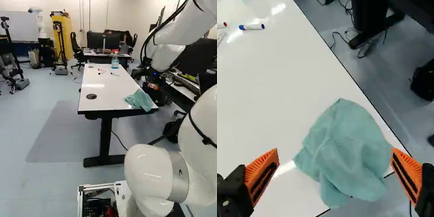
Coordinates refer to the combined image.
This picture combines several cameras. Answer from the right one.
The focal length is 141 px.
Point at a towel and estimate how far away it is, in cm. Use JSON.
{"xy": [345, 149], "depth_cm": 27.5}
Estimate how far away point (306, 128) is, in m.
0.367
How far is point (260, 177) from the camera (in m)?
0.138
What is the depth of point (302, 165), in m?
0.329
